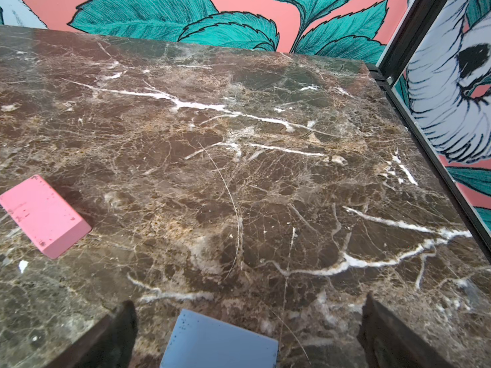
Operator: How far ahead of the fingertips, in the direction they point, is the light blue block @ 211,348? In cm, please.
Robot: Something like 1.1 cm.
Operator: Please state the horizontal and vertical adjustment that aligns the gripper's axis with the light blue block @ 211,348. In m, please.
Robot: The alignment correction needed for the light blue block @ 211,348 in the tool frame is 0.021 m to the left and 0.045 m down.
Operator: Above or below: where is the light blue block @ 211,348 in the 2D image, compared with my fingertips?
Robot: In the 2D image, the light blue block @ 211,348 is below the fingertips.
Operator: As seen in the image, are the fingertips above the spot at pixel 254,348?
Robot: Yes.
